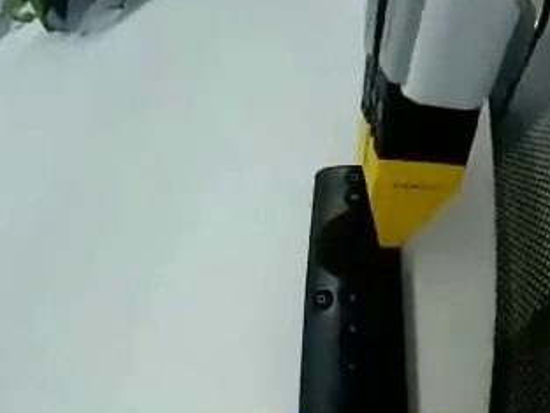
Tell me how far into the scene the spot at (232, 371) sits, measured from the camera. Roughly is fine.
14 cm
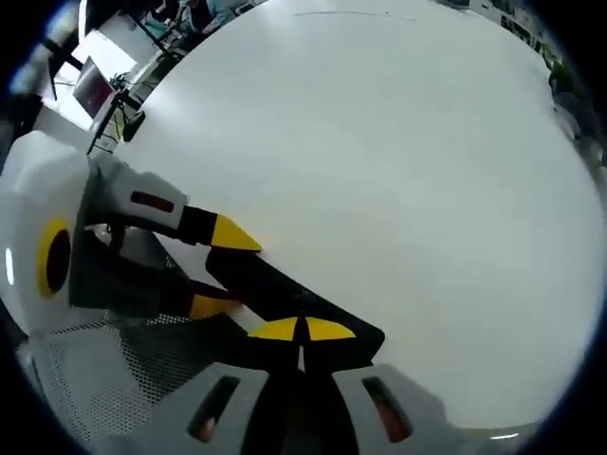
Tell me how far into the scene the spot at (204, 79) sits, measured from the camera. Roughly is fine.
29 cm
